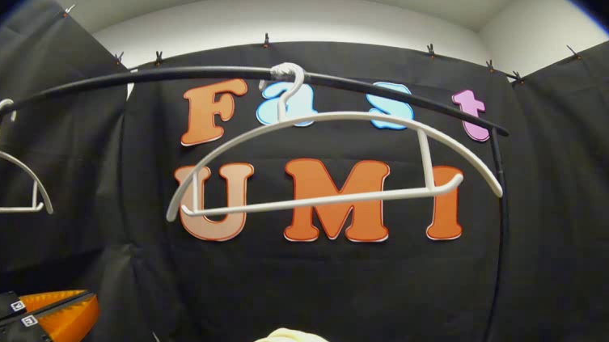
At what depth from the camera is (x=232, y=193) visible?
0.940 meters

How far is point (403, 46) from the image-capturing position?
123.4 centimetres

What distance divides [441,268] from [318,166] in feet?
2.173

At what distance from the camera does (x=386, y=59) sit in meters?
1.161

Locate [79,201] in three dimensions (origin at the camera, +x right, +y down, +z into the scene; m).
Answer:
(-0.775, 0.071, 0.643)

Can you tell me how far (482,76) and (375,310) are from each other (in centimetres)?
149.3

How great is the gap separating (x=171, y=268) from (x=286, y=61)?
3.809 ft

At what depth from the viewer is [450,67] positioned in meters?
1.151

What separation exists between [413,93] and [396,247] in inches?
30.69

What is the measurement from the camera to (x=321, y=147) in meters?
0.997

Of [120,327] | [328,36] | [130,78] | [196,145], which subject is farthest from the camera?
[328,36]

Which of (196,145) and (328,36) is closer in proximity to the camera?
(196,145)

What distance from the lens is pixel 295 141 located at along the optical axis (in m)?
1.002

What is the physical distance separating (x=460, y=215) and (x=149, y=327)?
1.360 metres

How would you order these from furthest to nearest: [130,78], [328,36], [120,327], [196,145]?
[328,36] > [196,145] > [120,327] > [130,78]

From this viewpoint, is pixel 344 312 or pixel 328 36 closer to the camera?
pixel 344 312

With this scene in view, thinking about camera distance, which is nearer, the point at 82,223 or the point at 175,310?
the point at 82,223

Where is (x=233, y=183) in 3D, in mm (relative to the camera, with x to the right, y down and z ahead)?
(-267, 50, 950)

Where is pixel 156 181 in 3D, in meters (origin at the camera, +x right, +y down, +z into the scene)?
(-0.610, 0.025, 0.954)

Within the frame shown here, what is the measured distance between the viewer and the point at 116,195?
79.5 centimetres

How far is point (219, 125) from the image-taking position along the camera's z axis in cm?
103.2

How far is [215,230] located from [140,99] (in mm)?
787

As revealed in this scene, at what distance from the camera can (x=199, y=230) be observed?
849 millimetres
